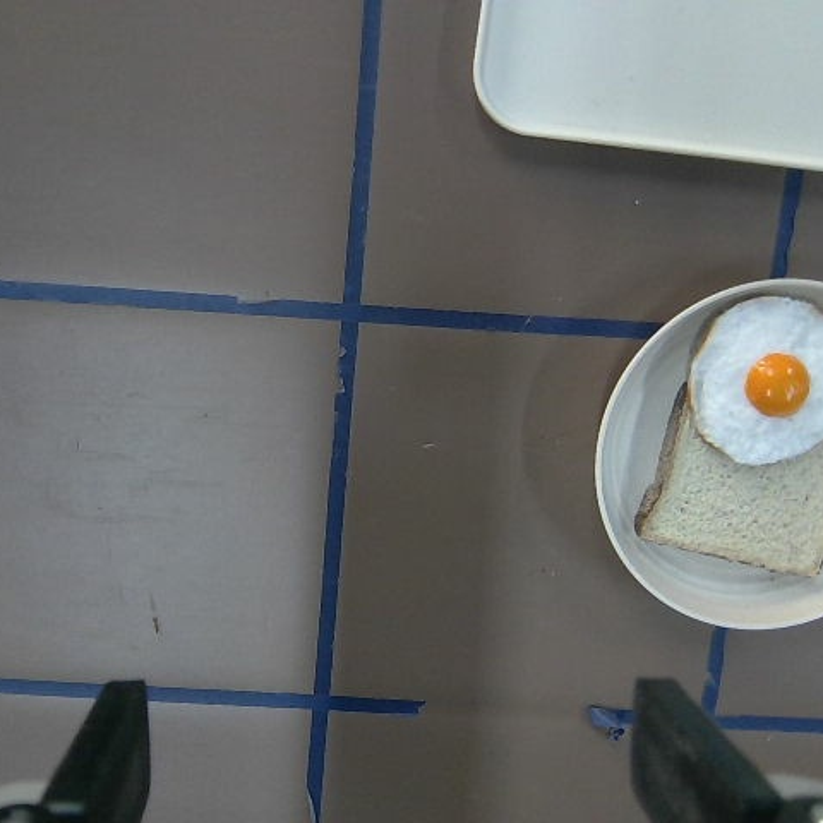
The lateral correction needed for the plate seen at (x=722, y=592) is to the right.
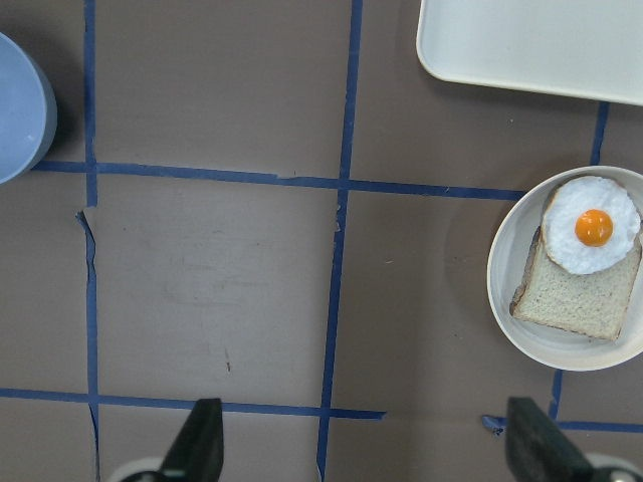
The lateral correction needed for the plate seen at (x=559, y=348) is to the right.
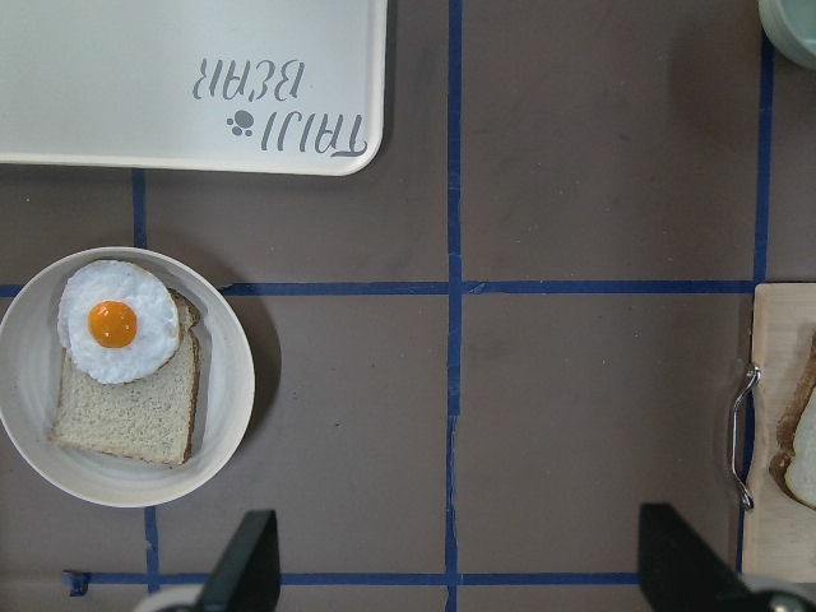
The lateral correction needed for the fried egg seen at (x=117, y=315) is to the left.
